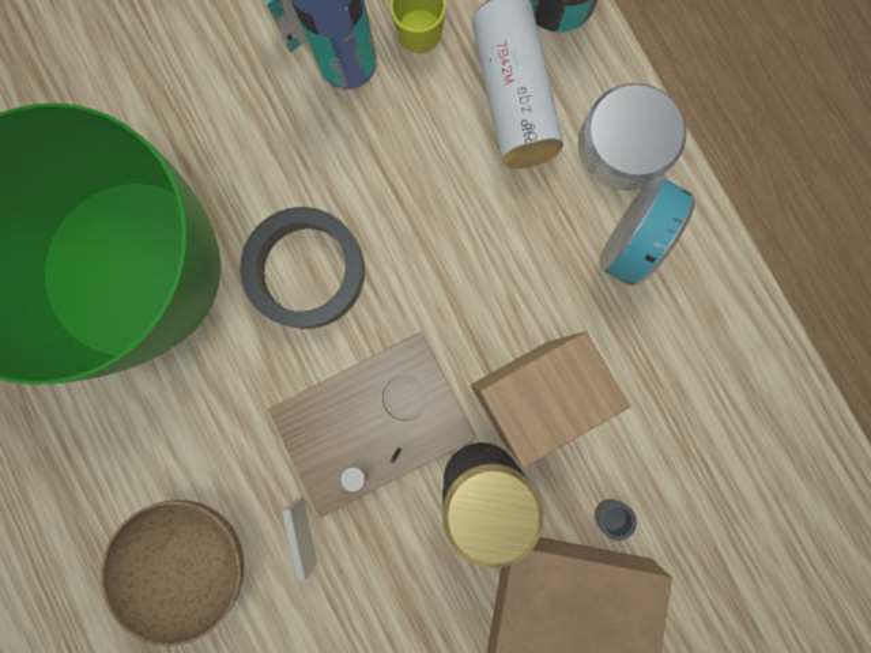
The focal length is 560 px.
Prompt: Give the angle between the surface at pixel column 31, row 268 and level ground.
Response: 72 deg

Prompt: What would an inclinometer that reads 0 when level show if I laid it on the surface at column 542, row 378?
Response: 0 deg

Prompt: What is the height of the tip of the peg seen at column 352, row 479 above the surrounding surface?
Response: 2.4 centimeters

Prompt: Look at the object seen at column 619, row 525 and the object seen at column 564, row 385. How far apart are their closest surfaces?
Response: 8.6 centimeters

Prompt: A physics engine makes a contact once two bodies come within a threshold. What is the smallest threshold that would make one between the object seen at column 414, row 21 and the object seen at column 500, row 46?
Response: 2.3 centimeters

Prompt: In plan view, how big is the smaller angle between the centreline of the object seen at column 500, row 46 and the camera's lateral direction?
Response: 78 deg

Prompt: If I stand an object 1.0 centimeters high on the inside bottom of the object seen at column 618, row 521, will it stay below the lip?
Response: yep

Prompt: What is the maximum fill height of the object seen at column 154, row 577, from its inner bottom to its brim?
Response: 4.3 centimeters

